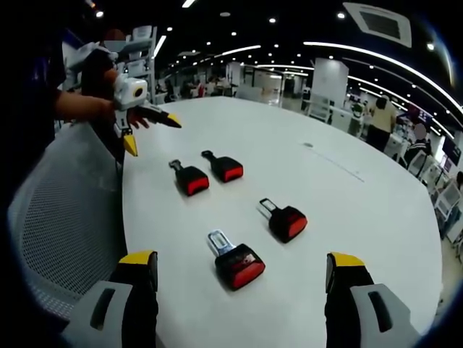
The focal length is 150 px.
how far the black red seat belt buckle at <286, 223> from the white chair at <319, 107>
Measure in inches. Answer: 120.1 inches.
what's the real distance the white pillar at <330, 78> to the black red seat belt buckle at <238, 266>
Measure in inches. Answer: 221.3 inches.
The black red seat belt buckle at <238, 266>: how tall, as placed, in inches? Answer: 1.3 inches.
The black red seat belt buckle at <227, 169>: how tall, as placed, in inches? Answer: 1.3 inches.
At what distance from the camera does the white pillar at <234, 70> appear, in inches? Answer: 200.2 inches.
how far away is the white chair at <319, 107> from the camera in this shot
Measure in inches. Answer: 95.4 inches.
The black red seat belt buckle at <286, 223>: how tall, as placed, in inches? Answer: 1.4 inches.
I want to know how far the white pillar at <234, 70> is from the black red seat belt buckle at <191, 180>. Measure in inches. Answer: 256.8 inches.
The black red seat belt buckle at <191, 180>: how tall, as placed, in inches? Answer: 1.4 inches.
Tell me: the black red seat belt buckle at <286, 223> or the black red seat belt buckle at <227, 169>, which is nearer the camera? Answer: The black red seat belt buckle at <286, 223>.
